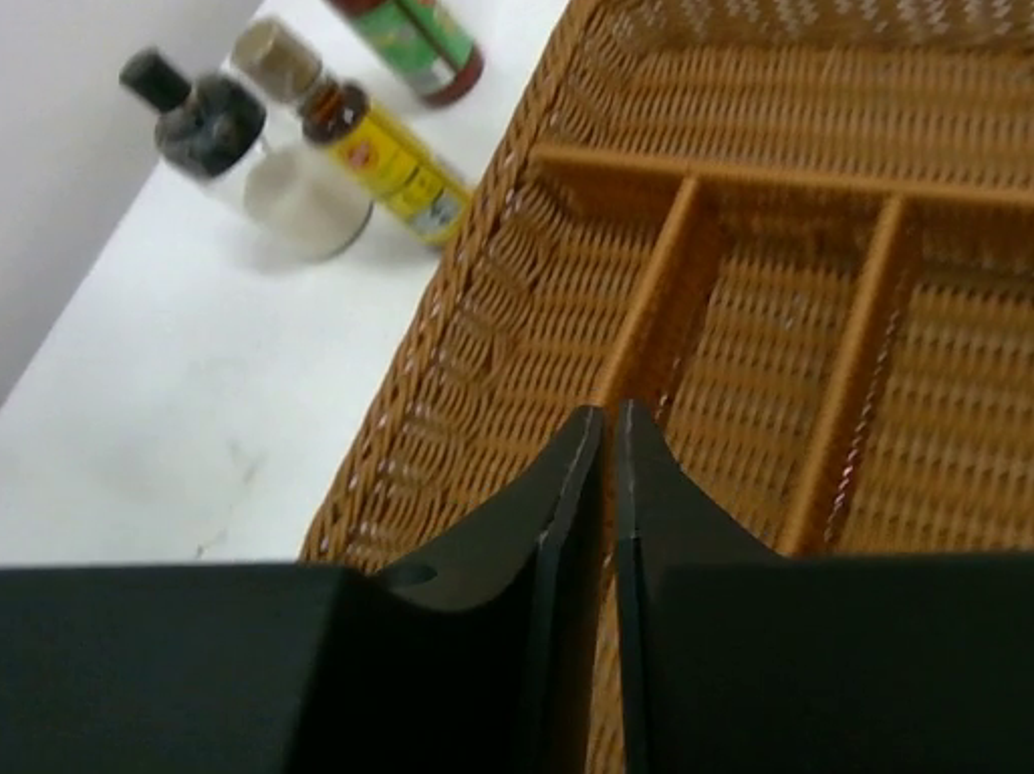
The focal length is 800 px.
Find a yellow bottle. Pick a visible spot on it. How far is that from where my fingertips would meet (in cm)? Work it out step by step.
Where the fingertips would meet: at (611, 420), depth: about 14.9 cm
Yellow bottle: at (363, 138), depth: about 37.4 cm
Ahead = object depth - fingertip depth = 37.4 - 14.9 = 22.5 cm
Right of the fingertips: about -12.5 cm
Down from the fingertips: about -10.4 cm
Straight-line distance = sqrt(ahead^2 + right^2 + down^2) = sqrt(22.5^2 + (-12.5)^2 + (-10.4)^2) = 27.8 cm
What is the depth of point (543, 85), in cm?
38.9
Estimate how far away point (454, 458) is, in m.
0.367
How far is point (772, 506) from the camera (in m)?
0.306
